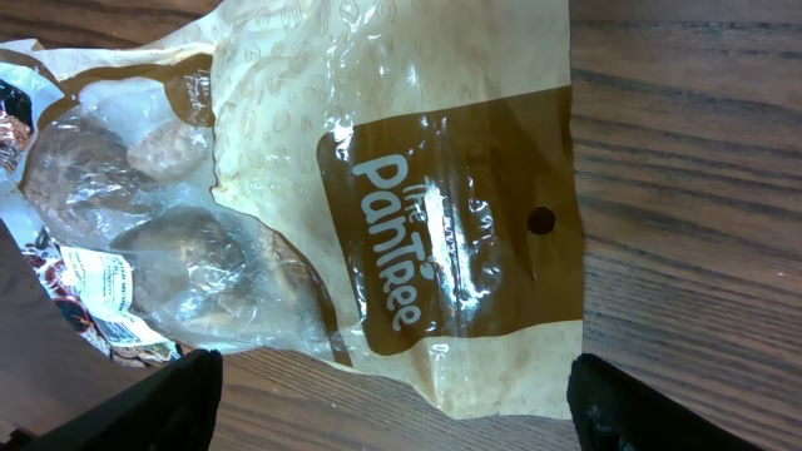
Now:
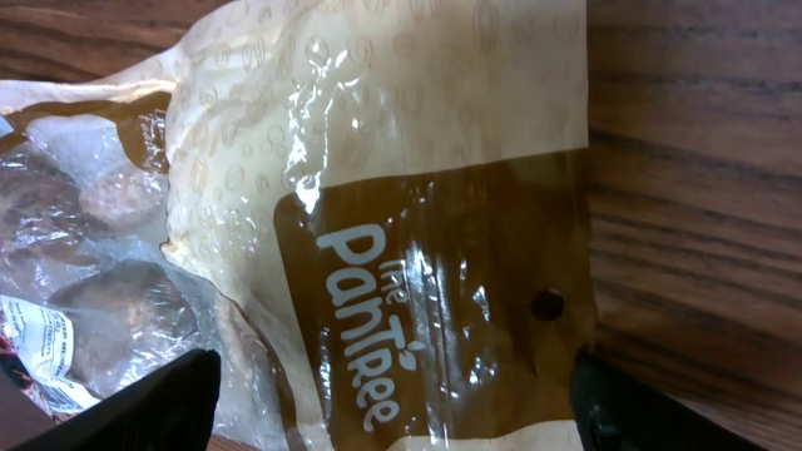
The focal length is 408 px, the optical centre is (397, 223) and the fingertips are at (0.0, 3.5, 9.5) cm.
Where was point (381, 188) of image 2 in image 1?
[403, 124]
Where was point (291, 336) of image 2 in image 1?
[331, 251]
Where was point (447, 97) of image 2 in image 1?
[456, 45]
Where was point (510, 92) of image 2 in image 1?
[506, 39]
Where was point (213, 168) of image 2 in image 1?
[261, 115]
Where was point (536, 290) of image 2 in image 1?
[532, 207]
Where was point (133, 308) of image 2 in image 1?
[184, 249]
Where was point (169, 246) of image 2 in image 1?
[219, 188]
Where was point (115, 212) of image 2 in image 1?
[162, 165]
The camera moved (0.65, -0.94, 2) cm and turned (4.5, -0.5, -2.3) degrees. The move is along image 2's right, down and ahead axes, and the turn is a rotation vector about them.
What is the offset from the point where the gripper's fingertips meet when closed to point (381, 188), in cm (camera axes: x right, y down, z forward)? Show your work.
Same point in image 1: (403, 124)
Lens distortion: small
Corrected for the turn = (403, 124) rotated by (-4.5, 0.5, 2.3) degrees = (410, 158)
Disparity in y = 158 - 188 = -30 px
Pixels from centre = 158 - 223 = -65 px
Depth = (focal length * move down - pixels from centre * move ahead) / disparity = (408 * (-0.94) - (-65) * 2) / (-30) = (-383.52 - (-130)) / (-30) = -253.52 / (-30) = 8.5 cm
Right of the camera = (x - centre x) * depth / focal length = (381 - 397) * 8.5 / 408 = -0.3 cm
Down from the camera = (y - centre y) * depth / focal length = (188 - 223) * 8.5 / 408 = -0.7 cm
From the fingertips = (right, down, depth) - fingertips = (-0.3, -0.7, 8.5) - (0.0, 3.5, 9.5) = (-0.3, -4.2, -1.0) cm
Between the fingers? no
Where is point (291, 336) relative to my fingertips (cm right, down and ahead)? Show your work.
Same point in image 1: (331, 251)
Lens distortion: small
Corrected for the turn = (331, 251) rotated by (-4.5, 0.5, 2.3) degrees = (332, 281)
Disparity in y = 281 - 336 = -55 px
Pixels from centre = 281 - 223 = 58 px
Depth = (focal length * move down - pixels from centre * move ahead) / disparity = (408 * (-0.94) - 58 * 2) / (-55) = (-383.52 - 116) / (-55) = -499.52 / (-55) = 9.1 cm
Right of the camera = (x - centre x) * depth / focal length = (291 - 397) * 9.1 / 408 = -2.4 cm
Down from the camera = (y - centre y) * depth / focal length = (336 - 223) * 9.1 / 408 = 2.5 cm
From the fingertips = (right, down, depth) - fingertips = (-2.4, 2.5, 9.1) - (0.0, 3.5, 9.5) = (-2.4, -1.0, -0.4) cm
Between the fingers? maybe
